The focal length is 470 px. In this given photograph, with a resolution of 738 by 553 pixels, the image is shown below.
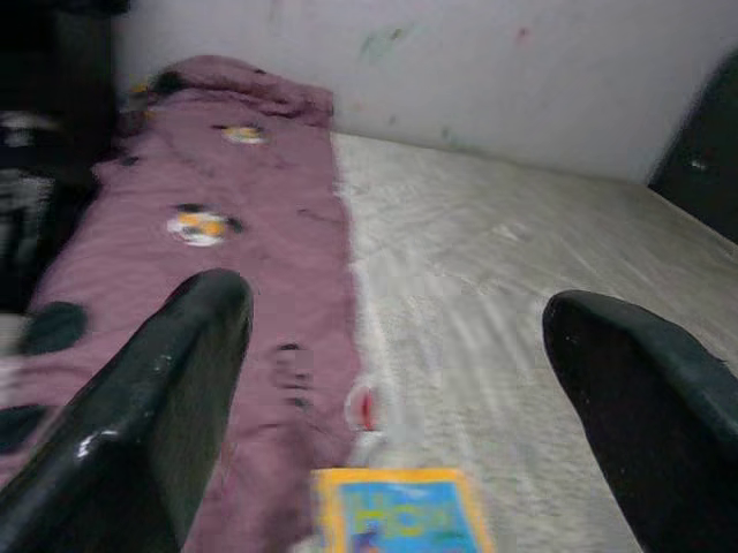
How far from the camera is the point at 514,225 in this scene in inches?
44.37

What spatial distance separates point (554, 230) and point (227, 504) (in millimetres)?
1021

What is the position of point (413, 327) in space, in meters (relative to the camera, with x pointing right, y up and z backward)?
(0.063, -0.076, -0.702)

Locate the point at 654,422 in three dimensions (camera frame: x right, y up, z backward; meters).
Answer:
(0.041, -0.021, -0.068)

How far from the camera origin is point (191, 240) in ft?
2.37

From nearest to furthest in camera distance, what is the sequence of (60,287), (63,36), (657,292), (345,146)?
1. (60,287)
2. (63,36)
3. (657,292)
4. (345,146)

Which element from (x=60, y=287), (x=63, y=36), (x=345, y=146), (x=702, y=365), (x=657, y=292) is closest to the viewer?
(x=702, y=365)

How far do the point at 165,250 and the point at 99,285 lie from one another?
115 millimetres

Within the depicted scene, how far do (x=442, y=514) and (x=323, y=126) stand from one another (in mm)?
1072

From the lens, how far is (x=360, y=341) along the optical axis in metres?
0.65

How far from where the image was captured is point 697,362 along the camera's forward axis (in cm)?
6.6

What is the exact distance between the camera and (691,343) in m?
0.07

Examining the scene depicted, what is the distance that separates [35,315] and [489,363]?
579 millimetres

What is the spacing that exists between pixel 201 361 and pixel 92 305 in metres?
0.57

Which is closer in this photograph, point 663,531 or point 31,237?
point 663,531

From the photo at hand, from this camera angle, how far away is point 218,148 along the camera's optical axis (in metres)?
1.01

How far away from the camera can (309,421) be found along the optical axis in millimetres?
484

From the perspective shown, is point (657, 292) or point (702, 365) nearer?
point (702, 365)

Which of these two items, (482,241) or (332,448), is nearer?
(332,448)

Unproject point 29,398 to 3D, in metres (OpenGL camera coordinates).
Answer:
(-0.315, -0.112, -0.431)

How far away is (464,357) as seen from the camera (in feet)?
2.21

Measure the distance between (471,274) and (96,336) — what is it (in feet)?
2.01

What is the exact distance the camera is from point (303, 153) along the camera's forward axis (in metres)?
1.10
